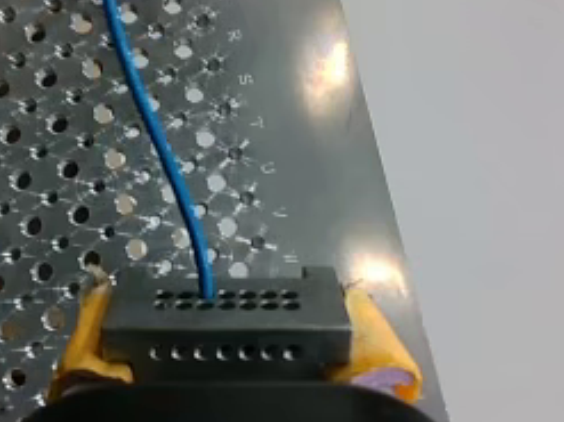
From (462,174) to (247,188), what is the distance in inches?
3.77

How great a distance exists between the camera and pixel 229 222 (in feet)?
0.957

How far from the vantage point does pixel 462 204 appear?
0.312 meters

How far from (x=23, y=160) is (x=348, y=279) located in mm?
146

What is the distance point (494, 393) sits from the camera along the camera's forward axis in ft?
1.024

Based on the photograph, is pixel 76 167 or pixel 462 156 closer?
pixel 76 167

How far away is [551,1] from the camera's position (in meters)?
0.325

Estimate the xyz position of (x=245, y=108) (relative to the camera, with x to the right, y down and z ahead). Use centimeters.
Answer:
(-1.6, -4.4, 29.7)

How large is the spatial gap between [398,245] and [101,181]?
130 mm

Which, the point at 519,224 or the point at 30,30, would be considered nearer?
the point at 30,30

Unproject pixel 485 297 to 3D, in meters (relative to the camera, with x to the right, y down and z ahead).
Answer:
(0.089, 0.038, 0.313)

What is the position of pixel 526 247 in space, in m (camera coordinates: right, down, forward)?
(0.107, 0.016, 0.317)

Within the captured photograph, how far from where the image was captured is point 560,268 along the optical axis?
0.320 metres

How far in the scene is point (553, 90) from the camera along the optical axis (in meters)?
0.322

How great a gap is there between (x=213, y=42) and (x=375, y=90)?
2.92 inches

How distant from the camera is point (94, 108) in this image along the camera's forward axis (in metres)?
0.286

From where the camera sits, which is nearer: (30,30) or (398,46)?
(30,30)

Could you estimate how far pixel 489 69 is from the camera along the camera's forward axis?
1.042 ft

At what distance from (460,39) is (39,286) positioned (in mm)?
212

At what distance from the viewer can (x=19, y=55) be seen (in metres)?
0.284
